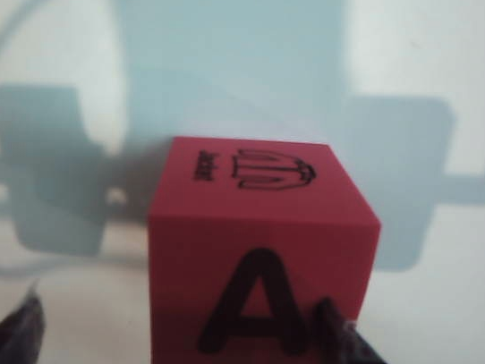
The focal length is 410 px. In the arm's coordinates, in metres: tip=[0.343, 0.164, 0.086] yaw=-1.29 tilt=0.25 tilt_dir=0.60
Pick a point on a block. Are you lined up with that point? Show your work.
Block: pixel (261, 248)
Spot straight below the gripper: (180, 302)
Error right in the picture ≈ 0.019 m
Error up in the picture ≈ 0.015 m
Picture right, in the arm's axes = (cos(yaw), sin(yaw)) = (cos(-1.29), sin(-1.29)) = (0.277, -0.961)
Picture up, in the arm's axes = (-sin(yaw), cos(yaw)) = (0.961, 0.277)
Move = error right × picture right + error up × picture up = 0.019 × (0.277, -0.961) + 0.015 × (0.961, 0.277) = (0.020, -0.014) m
Target = tip + move = (0.343, 0.164) + (0.020, -0.014) = (0.363, 0.150) m
Distance to move = √(0.020² + (-0.014)²) = 0.024 m
Lined up (within 0.02 m)? 0.024 ≥ 0.02, so no
